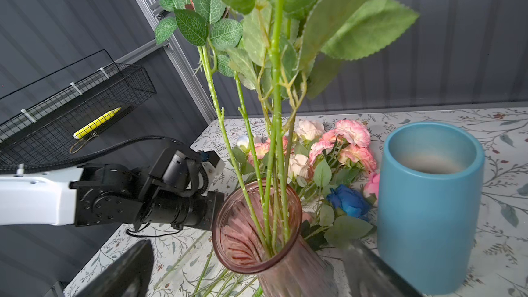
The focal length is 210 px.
- From this vantage point, how far off is the dark blue rose? Round it. Don't use digits.
- thirty-five centimetres
- From this vantage point, how far off is the vase? Round it. Don't use digits.
- twenty-four centimetres
- Test: the dark blue rose width greater than 9 centimetres? Return a boolean.
- false
